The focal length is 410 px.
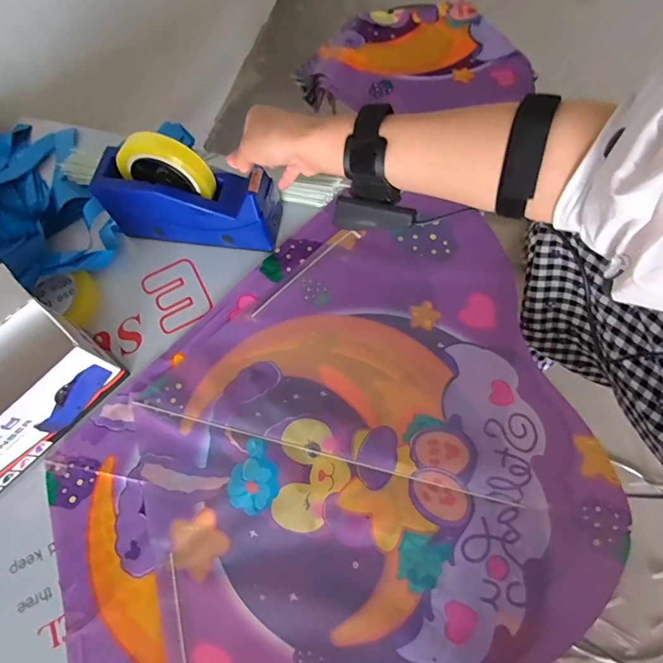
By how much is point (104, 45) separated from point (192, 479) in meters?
1.178

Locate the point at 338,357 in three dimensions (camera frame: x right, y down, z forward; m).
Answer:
(0.008, 0.030, 0.471)

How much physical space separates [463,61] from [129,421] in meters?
0.756

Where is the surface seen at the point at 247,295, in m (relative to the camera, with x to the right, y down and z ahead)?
(-0.105, -0.045, 0.505)

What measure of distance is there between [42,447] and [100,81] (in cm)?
107.3

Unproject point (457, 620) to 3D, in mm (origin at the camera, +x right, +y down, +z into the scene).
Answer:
(116, 266, 374)

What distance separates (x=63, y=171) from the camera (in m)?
0.560

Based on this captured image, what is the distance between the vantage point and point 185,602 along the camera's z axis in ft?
1.267

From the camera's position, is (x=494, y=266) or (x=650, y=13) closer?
(x=494, y=266)

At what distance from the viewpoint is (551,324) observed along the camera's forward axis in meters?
0.506

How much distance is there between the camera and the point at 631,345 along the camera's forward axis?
1.370 feet

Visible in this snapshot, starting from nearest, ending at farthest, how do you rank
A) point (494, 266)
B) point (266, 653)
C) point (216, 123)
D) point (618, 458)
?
point (266, 653)
point (494, 266)
point (618, 458)
point (216, 123)

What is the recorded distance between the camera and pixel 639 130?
0.203m

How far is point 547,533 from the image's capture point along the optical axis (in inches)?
15.53

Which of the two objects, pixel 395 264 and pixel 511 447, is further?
pixel 395 264

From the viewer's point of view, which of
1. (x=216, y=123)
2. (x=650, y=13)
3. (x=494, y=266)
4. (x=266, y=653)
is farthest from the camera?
(x=650, y=13)

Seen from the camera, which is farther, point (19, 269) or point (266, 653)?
point (19, 269)

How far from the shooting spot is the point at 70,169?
22.05 inches

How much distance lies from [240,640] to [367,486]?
18.0cm

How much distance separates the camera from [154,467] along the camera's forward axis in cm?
43.4

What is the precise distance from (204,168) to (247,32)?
1.130 meters

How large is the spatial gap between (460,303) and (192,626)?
0.434 meters

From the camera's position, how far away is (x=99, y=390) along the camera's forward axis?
0.444 m
